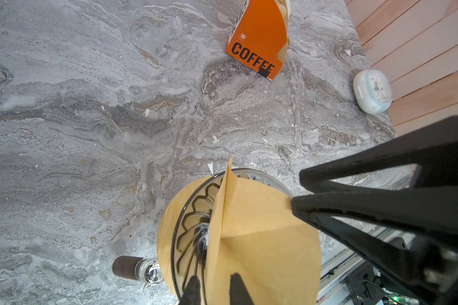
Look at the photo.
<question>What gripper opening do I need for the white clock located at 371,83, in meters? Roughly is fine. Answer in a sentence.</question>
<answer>A grasp on the white clock located at 371,83 requires a jaw opening of about 0.09 m.</answer>
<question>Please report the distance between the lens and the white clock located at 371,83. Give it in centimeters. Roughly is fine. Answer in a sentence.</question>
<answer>The white clock located at 371,83 has a depth from the camera of 46 cm.</answer>
